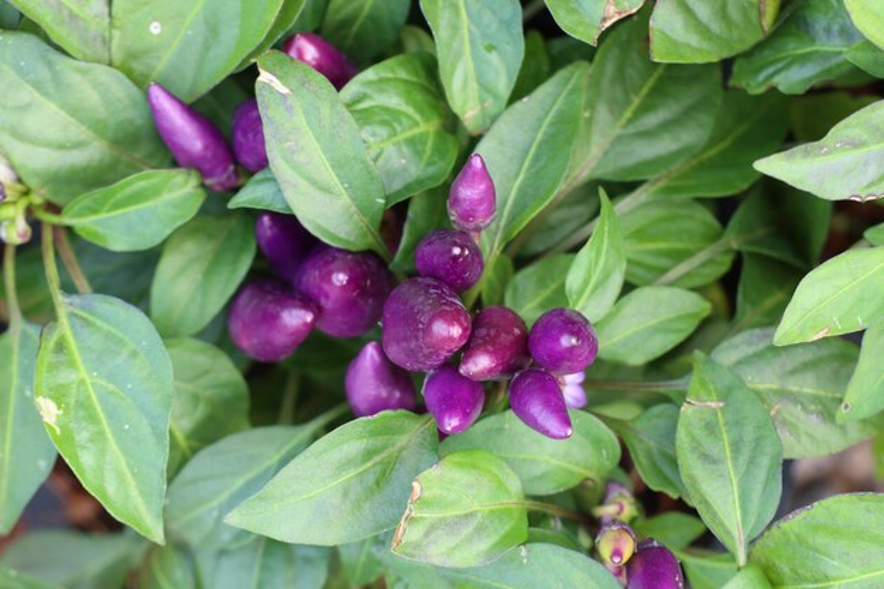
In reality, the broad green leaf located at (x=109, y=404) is 2.5 cm wide.
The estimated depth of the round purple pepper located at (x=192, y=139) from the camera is 29.6 cm.
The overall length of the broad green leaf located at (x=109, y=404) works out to 4.7 cm.
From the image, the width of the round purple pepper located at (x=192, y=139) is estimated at 1.0 cm.
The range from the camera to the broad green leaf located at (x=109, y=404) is 28.9 cm.
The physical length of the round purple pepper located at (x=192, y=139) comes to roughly 2.6 cm.
